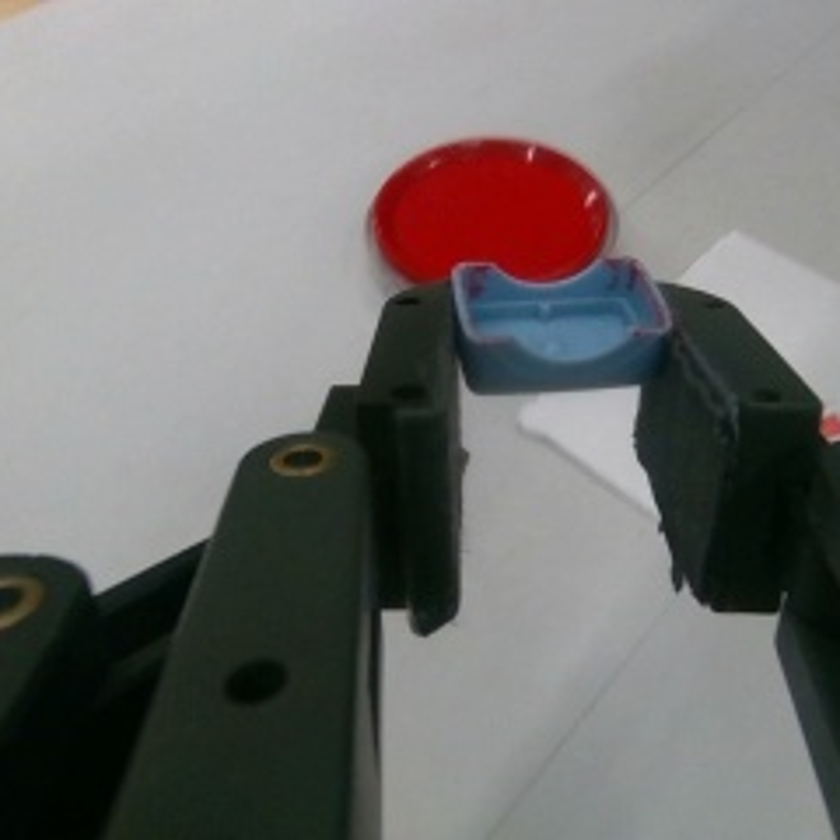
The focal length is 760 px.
The estimated depth of the shallow blue plastic cap seen at [568, 334] from the camera is 8.5 cm.
The longest side of the shallow blue plastic cap seen at [568, 334] is approximately 2.3 cm.
